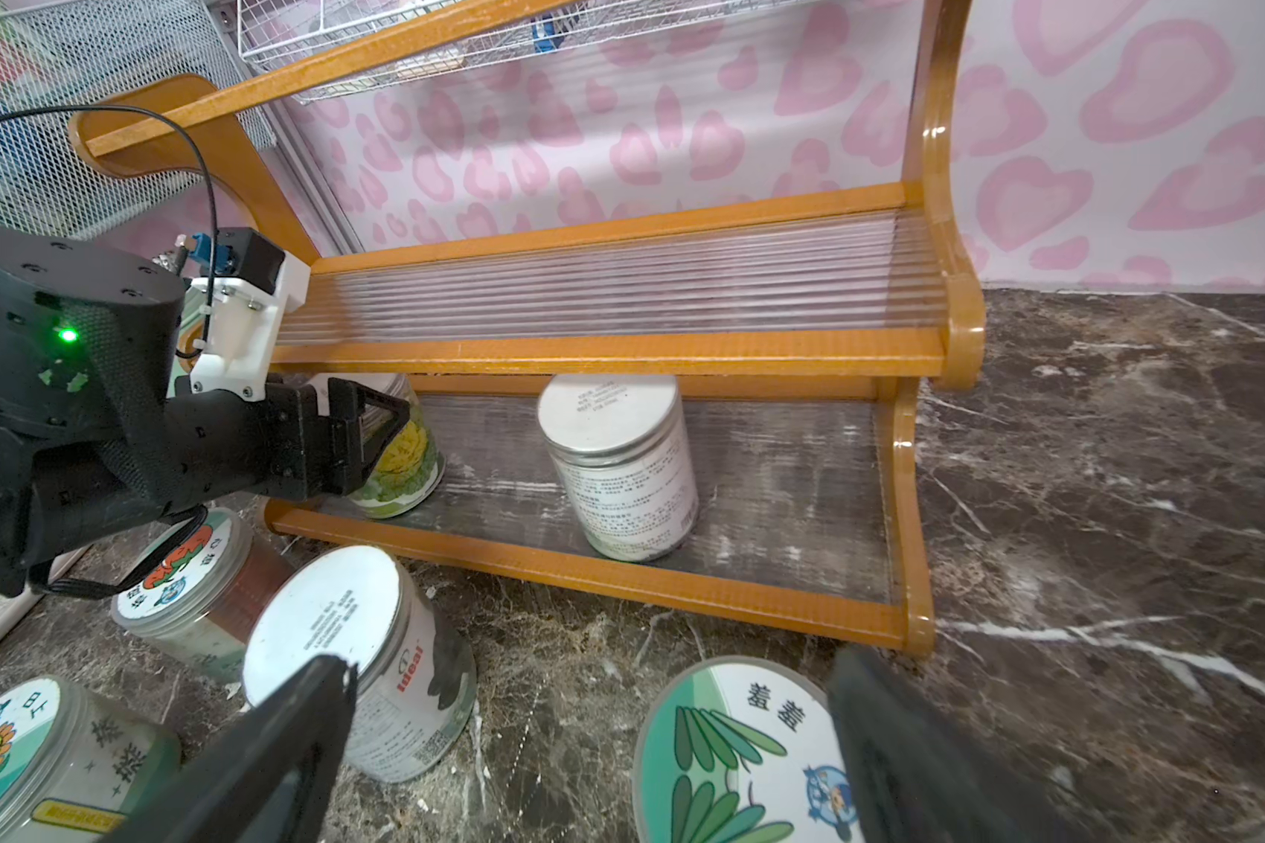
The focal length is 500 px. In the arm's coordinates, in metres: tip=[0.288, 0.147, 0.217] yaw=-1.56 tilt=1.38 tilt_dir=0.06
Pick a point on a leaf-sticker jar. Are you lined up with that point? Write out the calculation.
Leaf-sticker jar: at (724, 763)
Going straight down, the gripper lands: below the picture
Gap right in the picture ≈ 0.021 m
Gap up in the picture ≈ 0.025 m
Picture right, in the arm's axes = (cos(yaw), sin(yaw)) = (cos(-1.56), sin(-1.56)) = (0.011, -1.000)
Picture up, in the arm's axes = (-sin(yaw), cos(yaw)) = (1.000, 0.011)
Move = gap right × picture right + gap up × picture up = 0.021 × (0.011, -1.000) + 0.025 × (1.000, 0.011) = (0.025, -0.021) m
Target = tip + move = (0.288, 0.147) + (0.025, -0.021) = (0.313, 0.126) m
Distance to move = √(0.025² + (-0.021)²) = 0.033 m
Lined up (within 0.02 m)? 0.033 ≥ 0.02, so no
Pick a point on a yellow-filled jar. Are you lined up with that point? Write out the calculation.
Yellow-filled jar: at (409, 465)
Going straight down, the gripper lands: below the picture
Gap right in the picture ≈ -0.183 m
Gap up in the picture ≈ 0.241 m
Picture right, in the arm's axes = (cos(yaw), sin(yaw)) = (cos(-1.56), sin(-1.56)) = (0.011, -1.000)
Picture up, in the arm's axes = (-sin(yaw), cos(yaw)) = (1.000, 0.011)
Move = gap right × picture right + gap up × picture up = -0.183 × (0.011, -1.000) + 0.241 × (1.000, 0.011) = (0.239, 0.186) m
Target = tip + move = (0.288, 0.147) + (0.239, 0.186) = (0.527, 0.333) m
Distance to move = √(0.239² + 0.186²) = 0.303 m
Lined up (within 0.02 m)? 0.303 ≥ 0.02, so no
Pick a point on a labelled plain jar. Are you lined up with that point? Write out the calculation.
Labelled plain jar: at (616, 467)
Going straight down, the gripper lands: below the picture
Gap right in the picture ≈ -0.008 m
Gap up in the picture ≈ 0.152 m
Picture right, in the arm's axes = (cos(yaw), sin(yaw)) = (cos(-1.56), sin(-1.56)) = (0.011, -1.000)
Picture up, in the arm's axes = (-sin(yaw), cos(yaw)) = (1.000, 0.011)
Move = gap right × picture right + gap up × picture up = -0.008 × (0.011, -1.000) + 0.152 × (1.000, 0.011) = (0.152, 0.010) m
Target = tip + move = (0.288, 0.147) + (0.152, 0.010) = (0.440, 0.157) m
Distance to move = √(0.152² + 0.010²) = 0.152 m
Lined up (within 0.02 m)? 0.152 ≥ 0.02, so no
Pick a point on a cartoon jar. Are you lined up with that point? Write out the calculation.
Cartoon jar: at (183, 576)
Going straight down, the gripper lands: below the picture
Gap right in the picture ≈ -0.303 m
Gap up in the picture ≈ 0.147 m
Picture right, in the arm's axes = (cos(yaw), sin(yaw)) = (cos(-1.56), sin(-1.56)) = (0.011, -1.000)
Picture up, in the arm's axes = (-sin(yaw), cos(yaw)) = (1.000, 0.011)
Move = gap right × picture right + gap up × picture up = -0.303 × (0.011, -1.000) + 0.147 × (1.000, 0.011) = (0.144, 0.305) m
Target = tip + move = (0.288, 0.147) + (0.144, 0.305) = (0.432, 0.452) m
Distance to move = √(0.144² + 0.305²) = 0.337 m
Lined up (within 0.02 m)? 0.337 ≥ 0.02, so no
